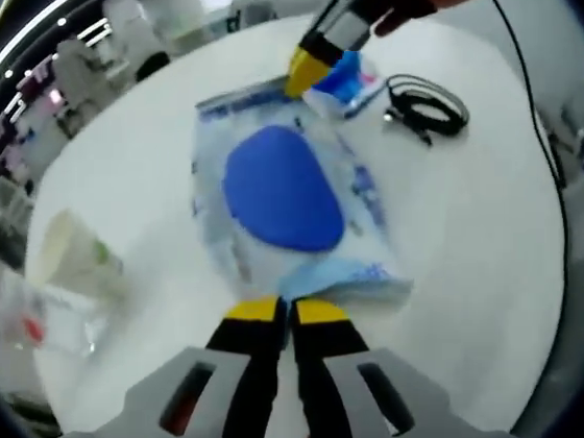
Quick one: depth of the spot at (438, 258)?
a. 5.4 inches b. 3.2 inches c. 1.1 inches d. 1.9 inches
a.

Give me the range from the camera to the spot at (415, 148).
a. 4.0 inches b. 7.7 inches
b.

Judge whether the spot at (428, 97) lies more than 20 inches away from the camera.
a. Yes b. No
b.

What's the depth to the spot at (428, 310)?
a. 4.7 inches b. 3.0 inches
a.

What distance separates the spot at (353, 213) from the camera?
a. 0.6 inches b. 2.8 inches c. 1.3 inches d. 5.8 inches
d.

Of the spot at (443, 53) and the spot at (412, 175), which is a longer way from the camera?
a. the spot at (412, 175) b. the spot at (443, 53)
b.

